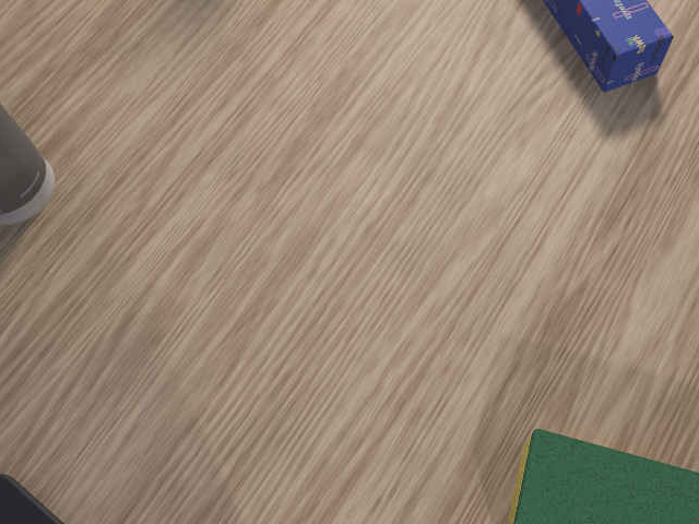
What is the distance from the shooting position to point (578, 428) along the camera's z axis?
1.463 ft

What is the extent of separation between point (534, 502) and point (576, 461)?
0.031 m

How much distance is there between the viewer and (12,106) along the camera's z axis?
58.0 centimetres

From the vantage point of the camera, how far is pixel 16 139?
493 mm

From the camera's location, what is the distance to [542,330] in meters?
0.473

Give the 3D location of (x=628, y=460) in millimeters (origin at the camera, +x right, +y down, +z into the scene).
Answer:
(145, 103, 398)

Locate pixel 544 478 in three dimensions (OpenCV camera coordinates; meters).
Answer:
(0.101, 0.113, 0.396)

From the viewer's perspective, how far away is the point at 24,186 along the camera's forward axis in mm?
512

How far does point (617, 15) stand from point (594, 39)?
0.069 feet

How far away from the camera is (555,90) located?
0.551m

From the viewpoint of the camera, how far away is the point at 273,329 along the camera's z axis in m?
0.486

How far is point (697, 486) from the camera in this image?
39.0cm

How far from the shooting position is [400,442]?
0.449 meters

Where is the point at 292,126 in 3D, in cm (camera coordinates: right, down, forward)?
(-4.2, -9.9, 55.4)

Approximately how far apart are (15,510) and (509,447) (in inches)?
11.41
